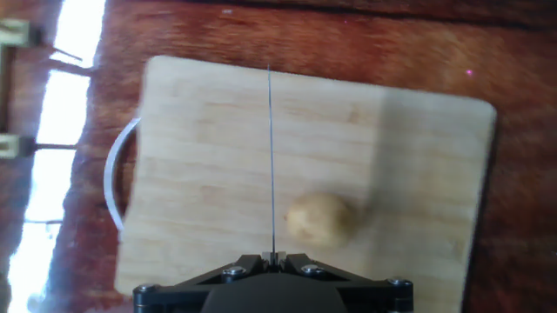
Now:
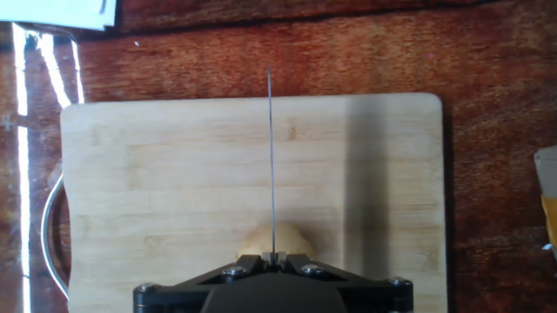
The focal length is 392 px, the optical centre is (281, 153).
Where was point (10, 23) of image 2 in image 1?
out of view
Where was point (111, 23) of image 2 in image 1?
out of view
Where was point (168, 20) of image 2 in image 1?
out of view
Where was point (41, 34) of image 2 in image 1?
out of view
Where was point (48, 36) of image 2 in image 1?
out of view
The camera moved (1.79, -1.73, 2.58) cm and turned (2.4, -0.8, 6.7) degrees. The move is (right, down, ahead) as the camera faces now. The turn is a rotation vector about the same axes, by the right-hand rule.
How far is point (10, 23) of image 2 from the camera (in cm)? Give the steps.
Same point in image 1: out of view, so can't triangulate
Depth ≈ 36.0 cm
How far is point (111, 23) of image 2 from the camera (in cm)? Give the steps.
Same point in image 1: out of view, so can't triangulate
Depth ≈ 35.4 cm
